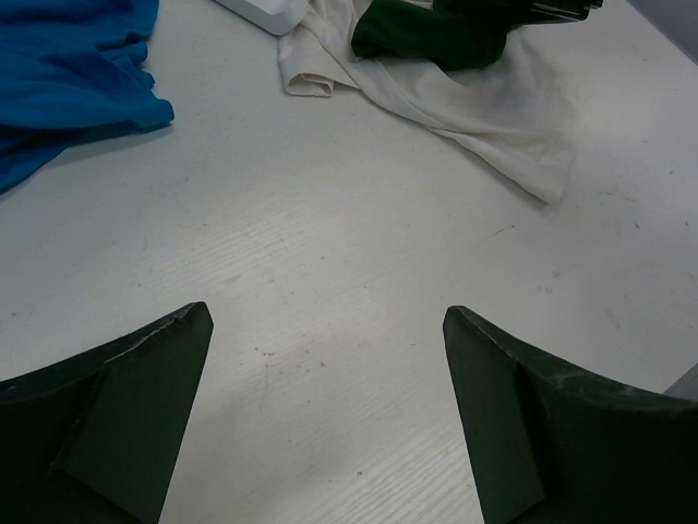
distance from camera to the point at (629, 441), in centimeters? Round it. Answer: Looking through the camera, the point at (629, 441) is about 5 centimeters away.
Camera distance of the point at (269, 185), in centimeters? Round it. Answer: Relative to the camera, the point at (269, 185) sits at a depth of 31 centimeters.
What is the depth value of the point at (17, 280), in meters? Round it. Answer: The point at (17, 280) sits 0.25 meters from the camera.
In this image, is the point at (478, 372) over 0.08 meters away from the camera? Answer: Yes
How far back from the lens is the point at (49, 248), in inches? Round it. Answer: From the viewpoint of this photo, the point at (49, 248) is 10 inches away.
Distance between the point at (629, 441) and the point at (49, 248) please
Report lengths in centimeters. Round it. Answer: The straight-line distance between the point at (629, 441) and the point at (49, 248) is 31 centimeters.
